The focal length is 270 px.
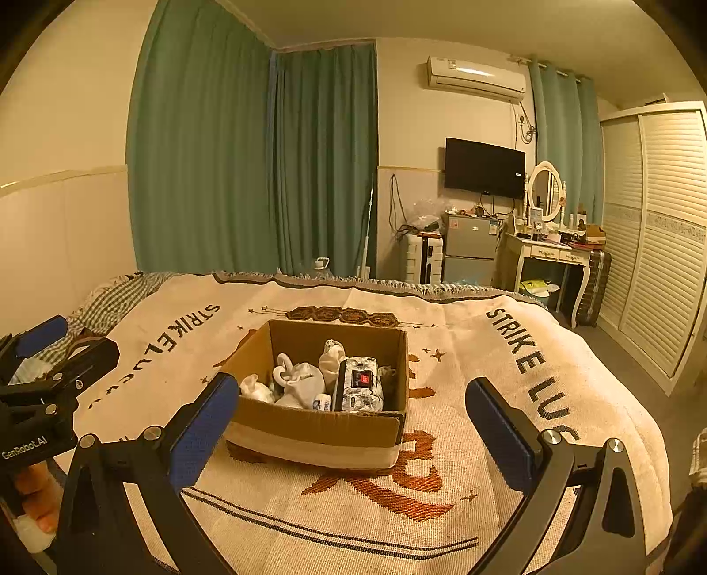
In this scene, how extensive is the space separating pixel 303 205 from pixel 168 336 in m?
1.980

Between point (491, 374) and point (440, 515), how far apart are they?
0.765 feet

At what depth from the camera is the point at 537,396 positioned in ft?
0.970

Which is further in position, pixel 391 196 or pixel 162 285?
pixel 391 196

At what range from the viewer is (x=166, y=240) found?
1076 millimetres

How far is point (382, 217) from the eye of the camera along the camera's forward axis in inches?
86.12

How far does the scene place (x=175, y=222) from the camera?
1.125 m

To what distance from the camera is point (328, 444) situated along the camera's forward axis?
0.806 feet

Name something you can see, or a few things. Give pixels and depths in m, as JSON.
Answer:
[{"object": "cream patterned blanket", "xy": [486, 354], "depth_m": 0.416}]

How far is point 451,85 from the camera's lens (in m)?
1.608

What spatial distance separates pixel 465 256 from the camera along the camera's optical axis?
183.2cm

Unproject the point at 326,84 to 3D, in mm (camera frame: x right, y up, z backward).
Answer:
(-227, 1849, -1842)

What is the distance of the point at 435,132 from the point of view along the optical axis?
1849mm

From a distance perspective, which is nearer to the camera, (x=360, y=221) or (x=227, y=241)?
(x=227, y=241)

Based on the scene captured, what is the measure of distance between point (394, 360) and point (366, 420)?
184mm

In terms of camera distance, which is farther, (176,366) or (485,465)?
(176,366)

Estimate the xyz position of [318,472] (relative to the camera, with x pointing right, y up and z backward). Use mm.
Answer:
(-40, -205, -269)

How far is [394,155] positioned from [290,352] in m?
2.051
